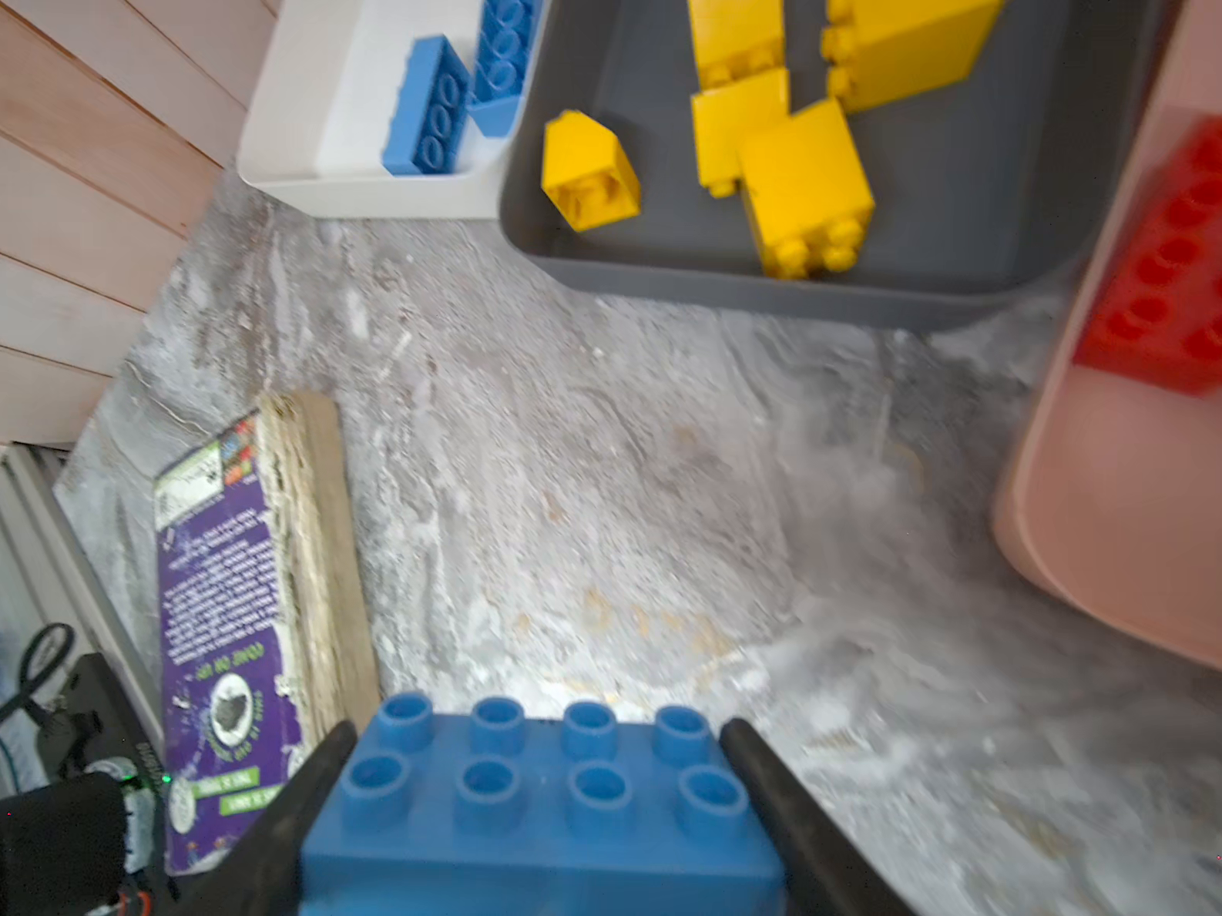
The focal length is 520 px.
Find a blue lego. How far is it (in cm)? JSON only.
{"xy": [490, 817], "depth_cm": 6.8}
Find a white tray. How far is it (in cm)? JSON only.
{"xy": [315, 132], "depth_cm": 32.6}
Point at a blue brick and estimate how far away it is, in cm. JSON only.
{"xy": [428, 123], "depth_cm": 26.0}
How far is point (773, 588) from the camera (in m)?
0.184
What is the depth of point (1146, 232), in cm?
14.1
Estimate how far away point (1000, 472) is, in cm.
16.2
